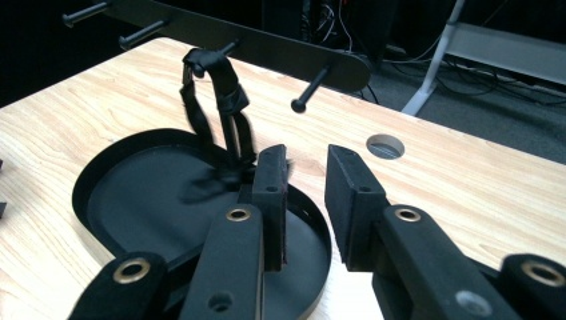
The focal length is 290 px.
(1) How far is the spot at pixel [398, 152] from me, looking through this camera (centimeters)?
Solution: approx. 38.2 cm
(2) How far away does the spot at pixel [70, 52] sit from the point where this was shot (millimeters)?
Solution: approx. 667 mm
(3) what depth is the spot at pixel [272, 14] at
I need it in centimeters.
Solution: approx. 136.4 cm
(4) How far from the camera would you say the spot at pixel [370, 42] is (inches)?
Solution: approx. 60.7 in
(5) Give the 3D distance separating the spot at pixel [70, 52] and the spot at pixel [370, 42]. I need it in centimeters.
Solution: approx. 135.3 cm
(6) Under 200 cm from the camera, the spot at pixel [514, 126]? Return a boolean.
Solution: true
